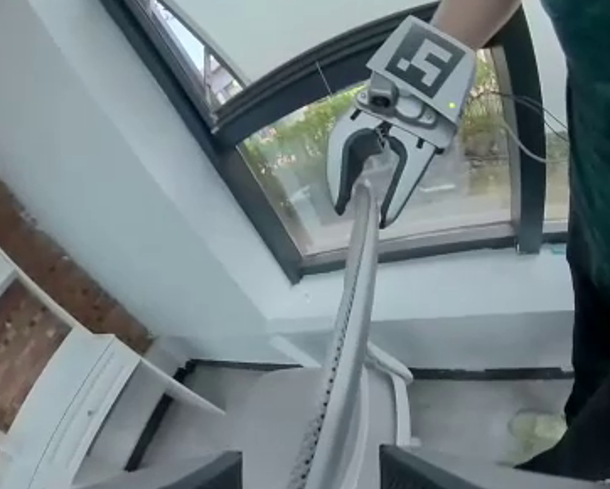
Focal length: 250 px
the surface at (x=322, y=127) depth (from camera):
0.888 metres
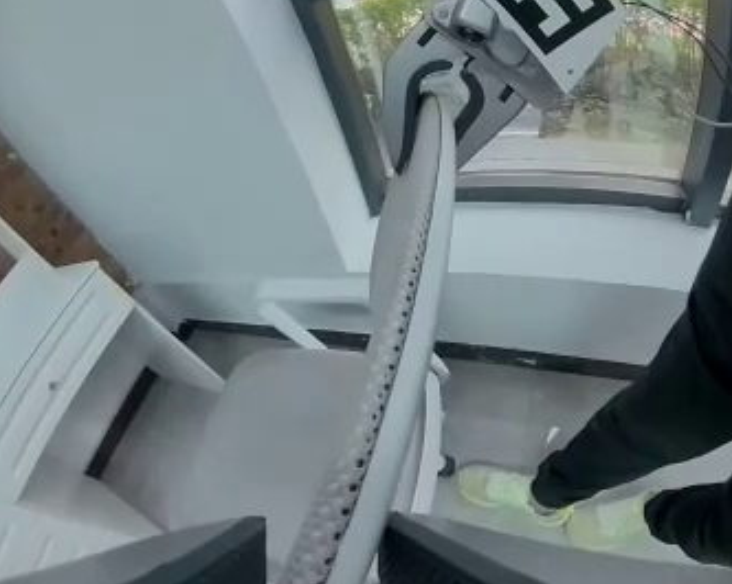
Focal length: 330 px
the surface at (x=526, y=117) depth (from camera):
0.871 metres
